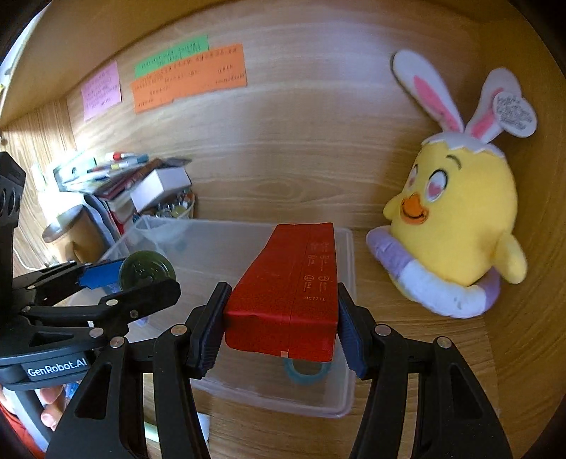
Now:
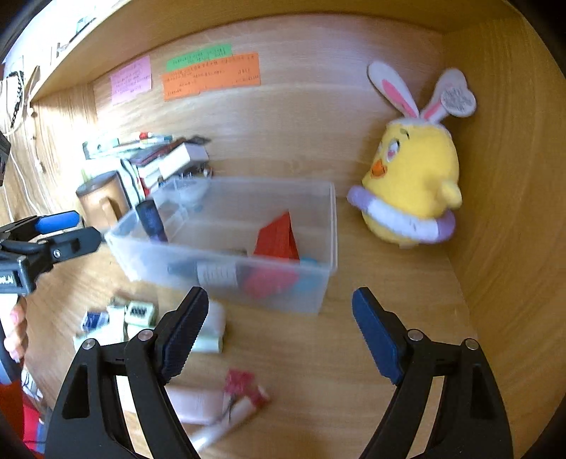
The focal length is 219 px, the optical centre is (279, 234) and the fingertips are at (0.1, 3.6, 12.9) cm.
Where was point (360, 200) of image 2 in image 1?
[388, 257]
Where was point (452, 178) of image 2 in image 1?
[510, 228]
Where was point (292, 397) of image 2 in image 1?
out of view
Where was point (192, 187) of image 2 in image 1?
[167, 226]
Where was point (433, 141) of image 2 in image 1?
[490, 175]
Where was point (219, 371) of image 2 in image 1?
out of view
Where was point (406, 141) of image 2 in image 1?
[456, 172]
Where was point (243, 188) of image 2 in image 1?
[228, 233]
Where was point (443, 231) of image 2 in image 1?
[490, 300]
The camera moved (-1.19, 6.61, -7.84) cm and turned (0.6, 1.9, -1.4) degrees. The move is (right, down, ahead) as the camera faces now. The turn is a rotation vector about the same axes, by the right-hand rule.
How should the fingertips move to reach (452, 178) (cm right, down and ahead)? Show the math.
In image 1: (510, 228)
Lens distortion: too large to triangulate
Depth by eye: about 18.7 cm
Right of the camera: about 19.9 cm
Down from the camera: about -6.4 cm
Offset = (right, down, depth) - fingertips = (19.9, -6.4, 18.7) - (0.1, 3.6, 12.9) = (19.8, -10.0, 5.8) cm
Is that point where the fingertips would close? no
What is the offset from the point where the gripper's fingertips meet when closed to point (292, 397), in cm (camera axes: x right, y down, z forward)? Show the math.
In image 1: out of view, so can't triangulate
Depth by eye: about 14.2 cm
Right of the camera: about 1.0 cm
Down from the camera: about 13.4 cm
Offset = (right, down, depth) - fingertips = (1.0, 13.4, 14.2) - (0.1, 3.6, 12.9) = (0.9, 9.8, 1.3) cm
Is that point where the fingertips would close? no
